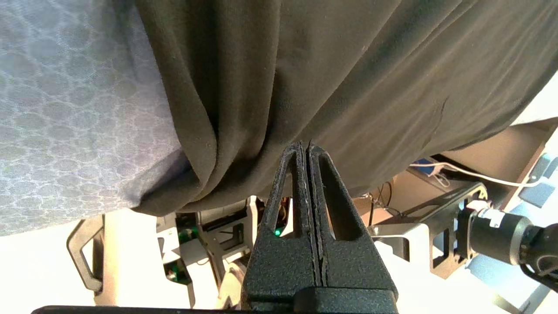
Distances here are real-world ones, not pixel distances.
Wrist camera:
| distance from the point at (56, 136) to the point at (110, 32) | 39 millimetres |
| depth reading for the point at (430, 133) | 270 millimetres |
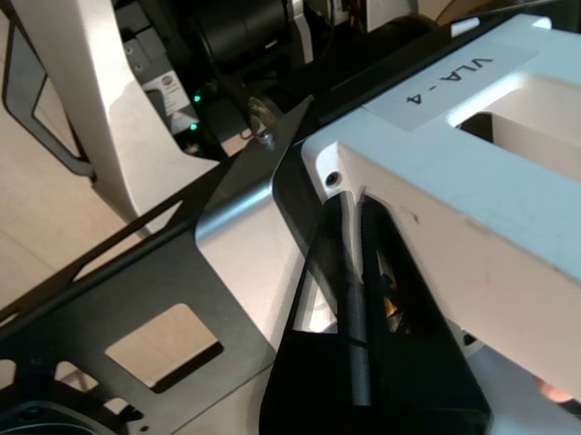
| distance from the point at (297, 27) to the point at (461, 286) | 491 millimetres |
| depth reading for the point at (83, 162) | 570 millimetres |
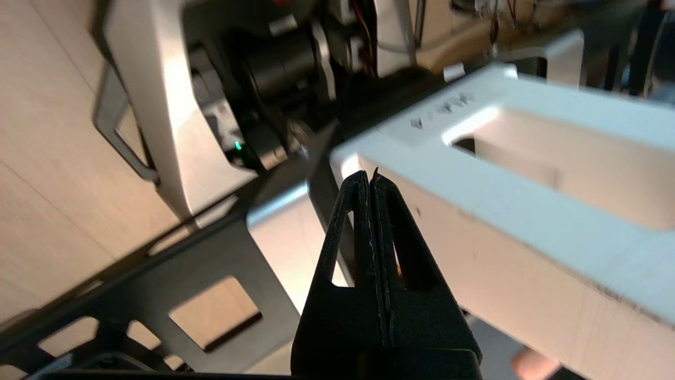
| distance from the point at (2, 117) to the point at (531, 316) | 816 millimetres |
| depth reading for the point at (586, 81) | 374 millimetres |
